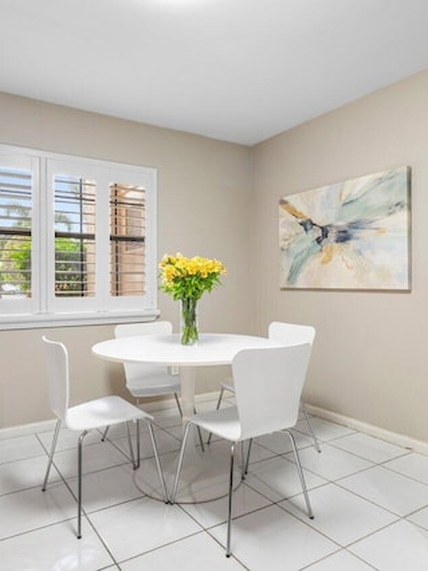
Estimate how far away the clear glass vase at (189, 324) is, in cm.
248.6
